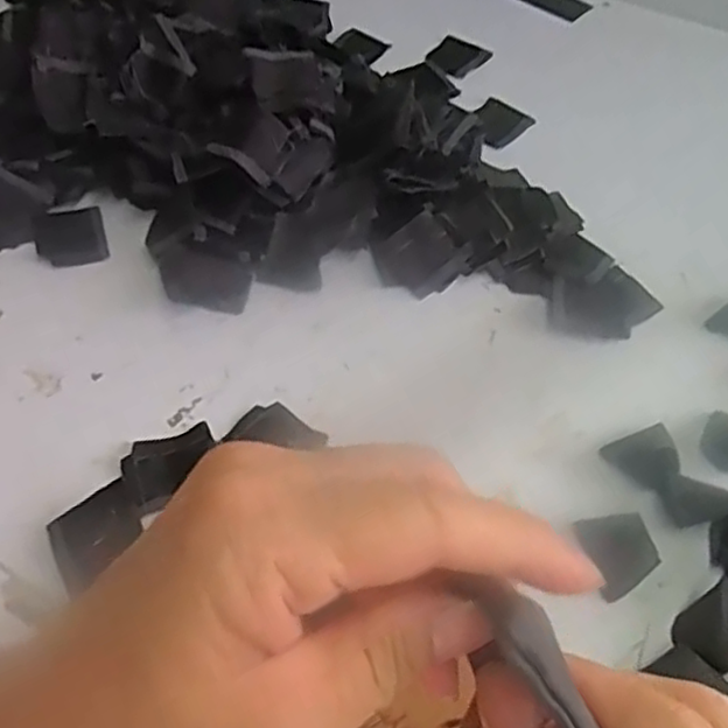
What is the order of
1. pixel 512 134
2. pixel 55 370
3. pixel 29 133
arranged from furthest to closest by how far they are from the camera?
pixel 512 134 → pixel 29 133 → pixel 55 370

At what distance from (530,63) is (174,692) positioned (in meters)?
0.71

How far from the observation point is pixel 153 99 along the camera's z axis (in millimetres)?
554

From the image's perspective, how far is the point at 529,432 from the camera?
0.47 metres

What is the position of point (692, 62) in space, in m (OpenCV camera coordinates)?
(0.307, -0.282, 0.723)

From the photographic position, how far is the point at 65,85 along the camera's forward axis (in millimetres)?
550

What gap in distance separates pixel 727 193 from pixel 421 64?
288mm

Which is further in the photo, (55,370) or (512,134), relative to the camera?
(512,134)

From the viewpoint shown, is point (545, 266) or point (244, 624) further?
point (545, 266)

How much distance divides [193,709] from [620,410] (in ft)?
1.30

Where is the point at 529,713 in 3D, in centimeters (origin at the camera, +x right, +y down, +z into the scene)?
(3.4, 7.2, 16.0)

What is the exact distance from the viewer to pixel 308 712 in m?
0.14

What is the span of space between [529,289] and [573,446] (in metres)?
0.13

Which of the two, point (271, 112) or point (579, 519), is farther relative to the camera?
point (271, 112)

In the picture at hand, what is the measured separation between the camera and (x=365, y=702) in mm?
151

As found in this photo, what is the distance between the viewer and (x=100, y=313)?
511 mm

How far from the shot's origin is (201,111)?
563 millimetres

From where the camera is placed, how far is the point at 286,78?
21.52 inches

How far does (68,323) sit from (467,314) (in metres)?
0.26

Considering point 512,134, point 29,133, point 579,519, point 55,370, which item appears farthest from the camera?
point 512,134

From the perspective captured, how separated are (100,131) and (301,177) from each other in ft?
0.47

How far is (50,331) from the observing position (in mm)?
499

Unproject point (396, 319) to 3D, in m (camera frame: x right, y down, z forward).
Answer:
(0.022, -0.030, 0.521)
